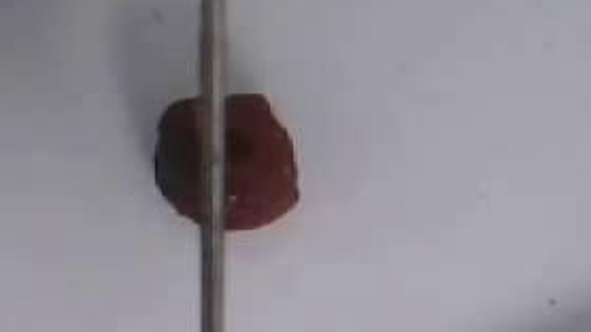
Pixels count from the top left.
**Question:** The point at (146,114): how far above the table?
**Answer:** 0 millimetres

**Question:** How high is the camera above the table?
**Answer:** 187 millimetres

